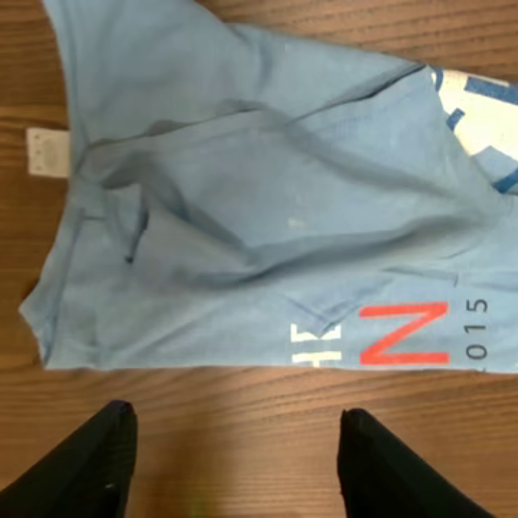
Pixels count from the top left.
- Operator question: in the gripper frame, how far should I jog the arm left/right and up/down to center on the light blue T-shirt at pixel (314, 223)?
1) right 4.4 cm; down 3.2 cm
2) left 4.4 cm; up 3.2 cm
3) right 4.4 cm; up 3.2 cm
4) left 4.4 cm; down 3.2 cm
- 1
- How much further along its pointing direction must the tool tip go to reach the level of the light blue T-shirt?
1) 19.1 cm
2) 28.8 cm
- 1
